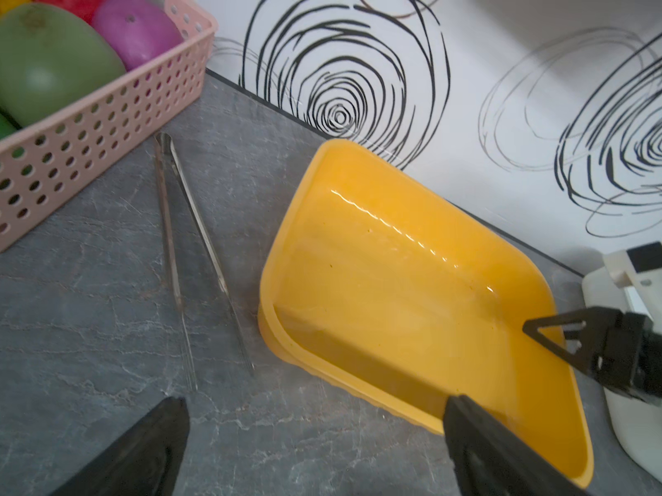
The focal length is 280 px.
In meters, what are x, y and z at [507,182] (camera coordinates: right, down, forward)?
(0.314, -0.109, 0.521)

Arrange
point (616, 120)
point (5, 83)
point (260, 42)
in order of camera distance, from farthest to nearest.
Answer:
point (616, 120), point (260, 42), point (5, 83)

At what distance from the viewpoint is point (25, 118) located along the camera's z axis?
0.19m

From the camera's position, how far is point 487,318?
0.40 m

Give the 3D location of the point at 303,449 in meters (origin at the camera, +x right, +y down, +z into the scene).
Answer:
(-0.024, 0.156, 0.226)

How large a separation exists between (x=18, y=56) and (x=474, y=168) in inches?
22.39

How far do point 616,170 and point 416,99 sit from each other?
0.36 metres

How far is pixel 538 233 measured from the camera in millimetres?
598

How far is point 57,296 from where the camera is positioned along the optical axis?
192 mm

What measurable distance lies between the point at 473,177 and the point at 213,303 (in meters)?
0.48

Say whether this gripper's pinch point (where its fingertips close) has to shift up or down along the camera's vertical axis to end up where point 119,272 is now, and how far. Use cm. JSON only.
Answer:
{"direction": "up", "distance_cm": 3.3}

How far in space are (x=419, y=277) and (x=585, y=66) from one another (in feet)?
1.10

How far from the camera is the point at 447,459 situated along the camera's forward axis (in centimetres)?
28.3

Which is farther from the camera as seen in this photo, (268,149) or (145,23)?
(268,149)

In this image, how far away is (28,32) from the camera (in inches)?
7.05

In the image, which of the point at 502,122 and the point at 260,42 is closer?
the point at 260,42

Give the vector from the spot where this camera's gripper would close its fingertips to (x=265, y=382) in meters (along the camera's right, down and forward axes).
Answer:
(-0.051, 0.057, 0.141)

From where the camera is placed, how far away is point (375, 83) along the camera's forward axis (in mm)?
417

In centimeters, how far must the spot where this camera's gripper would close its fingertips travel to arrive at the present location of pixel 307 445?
17.0

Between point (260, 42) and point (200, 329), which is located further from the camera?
point (260, 42)

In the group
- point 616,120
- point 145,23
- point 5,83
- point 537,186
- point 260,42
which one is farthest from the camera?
point 537,186

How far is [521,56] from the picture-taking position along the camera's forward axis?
38.2 cm

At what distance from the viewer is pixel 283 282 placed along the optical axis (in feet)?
0.92

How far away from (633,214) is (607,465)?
0.41m

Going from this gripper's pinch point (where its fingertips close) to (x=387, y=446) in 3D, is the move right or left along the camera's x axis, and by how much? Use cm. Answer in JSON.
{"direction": "right", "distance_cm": 5.8}

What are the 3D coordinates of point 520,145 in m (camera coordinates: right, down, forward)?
(0.303, -0.155, 0.471)

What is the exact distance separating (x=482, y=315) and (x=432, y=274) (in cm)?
9.1
